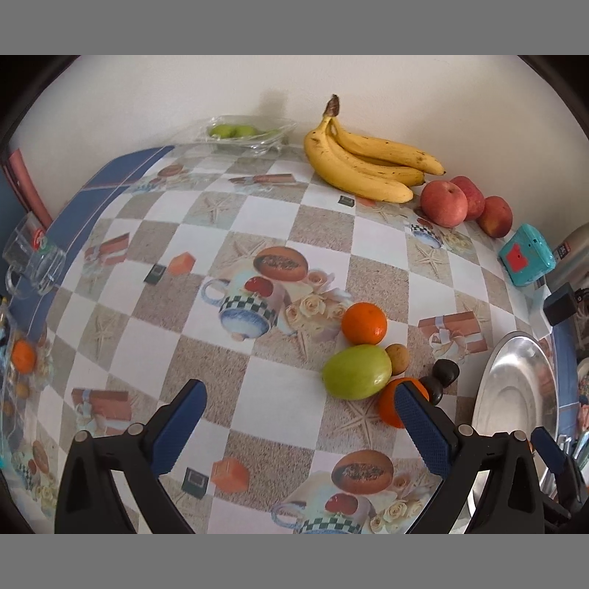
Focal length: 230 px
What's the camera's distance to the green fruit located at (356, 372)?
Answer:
141 mm
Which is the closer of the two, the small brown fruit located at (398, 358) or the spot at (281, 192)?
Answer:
the small brown fruit located at (398, 358)
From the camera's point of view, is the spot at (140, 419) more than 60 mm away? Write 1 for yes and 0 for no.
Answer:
1
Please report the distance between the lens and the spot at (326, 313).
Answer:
194 mm
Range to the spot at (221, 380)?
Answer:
164 mm
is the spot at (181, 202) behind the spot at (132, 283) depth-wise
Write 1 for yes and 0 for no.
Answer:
1
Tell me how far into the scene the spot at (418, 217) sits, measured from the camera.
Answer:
265 mm
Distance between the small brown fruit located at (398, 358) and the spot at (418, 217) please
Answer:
219 mm
